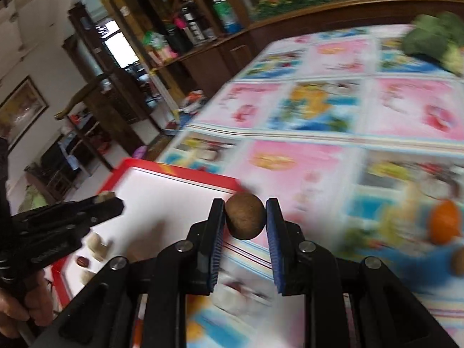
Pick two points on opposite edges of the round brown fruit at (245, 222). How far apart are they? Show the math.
Real size ≈ 2.7 cm
Opposite edges: (243, 191), (247, 240)
Apparent size = √((247 − 243)² + (240 − 191)²) = 49 px
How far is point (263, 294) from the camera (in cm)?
14.2
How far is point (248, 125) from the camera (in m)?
0.328
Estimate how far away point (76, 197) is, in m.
2.620
